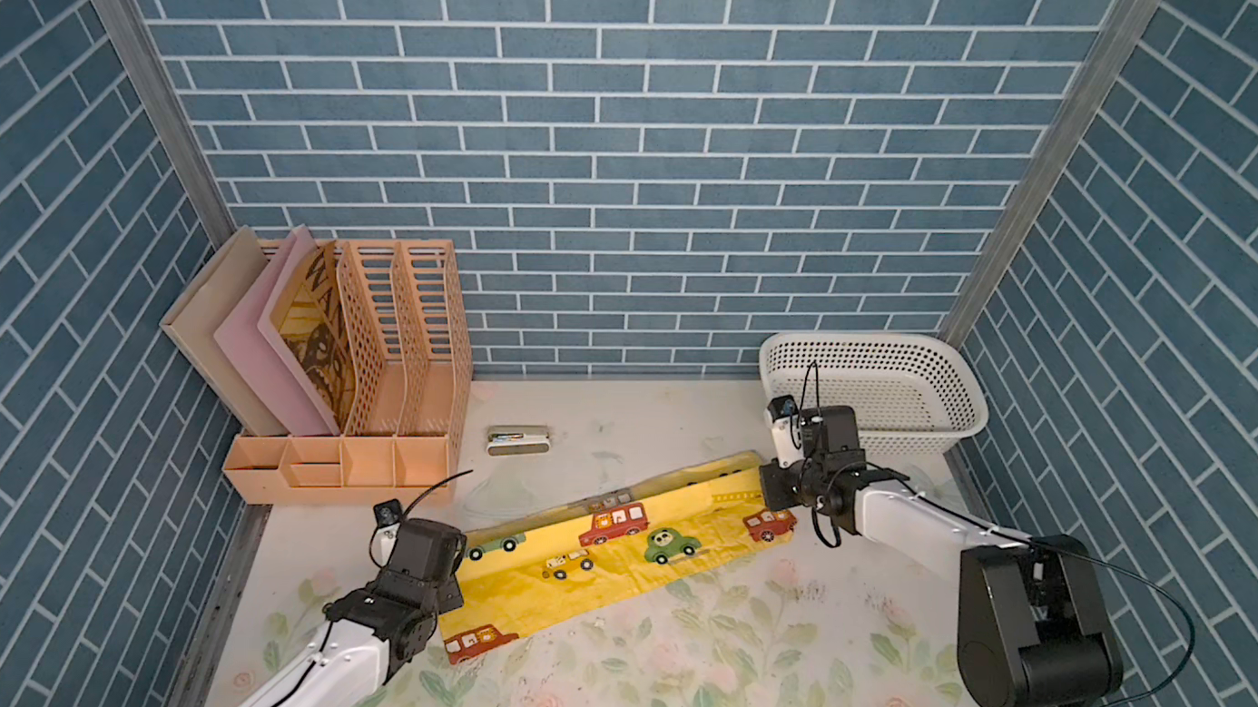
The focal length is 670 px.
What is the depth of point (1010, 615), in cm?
49.7
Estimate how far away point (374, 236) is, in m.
1.044
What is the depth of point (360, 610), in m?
0.619
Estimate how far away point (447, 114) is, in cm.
90.3
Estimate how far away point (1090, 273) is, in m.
0.879
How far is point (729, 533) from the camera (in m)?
1.026
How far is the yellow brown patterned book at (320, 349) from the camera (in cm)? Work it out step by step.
True span ≈ 23.7 cm
Opposite edges: (303, 272), (338, 426)
Span in pixels = √((338 - 303)² + (426 - 272)²) = 158 px
Depth = focal length × true span / span in pixels = 670 × 23.7 / 158 = 100.5 cm
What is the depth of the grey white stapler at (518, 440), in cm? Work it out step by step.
True span ≈ 11.3 cm
Opposite edges: (484, 440), (552, 440)
Span in pixels = 552 - 484 = 68 px
Depth = focal length × true span / span in pixels = 670 × 11.3 / 68 = 111.3 cm
